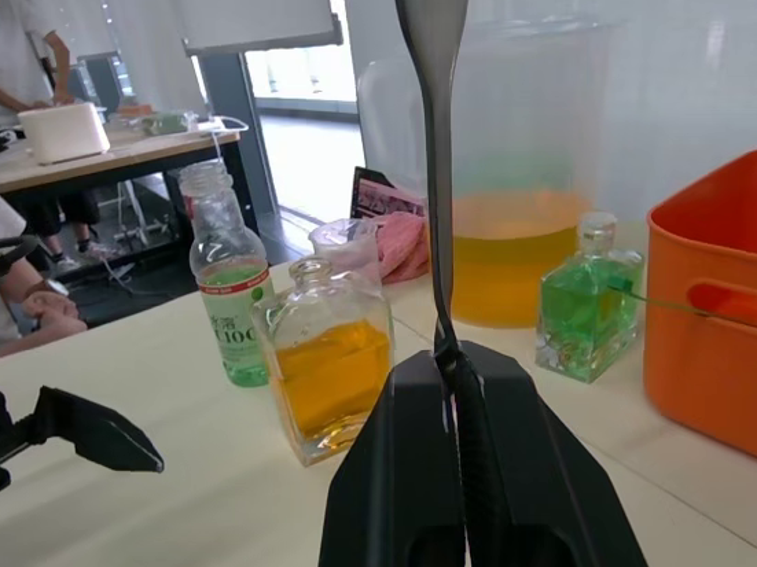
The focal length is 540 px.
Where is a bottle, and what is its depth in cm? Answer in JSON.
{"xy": [588, 324], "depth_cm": 43.2}
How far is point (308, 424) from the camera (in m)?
0.400
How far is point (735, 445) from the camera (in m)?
0.360
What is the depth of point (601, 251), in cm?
44.9
